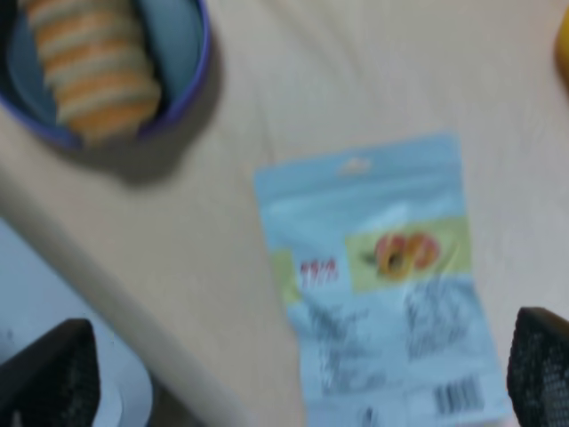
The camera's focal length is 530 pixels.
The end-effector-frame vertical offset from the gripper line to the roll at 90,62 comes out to 4cm up.
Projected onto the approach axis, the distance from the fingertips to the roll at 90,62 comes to 21cm.
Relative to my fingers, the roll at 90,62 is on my left.
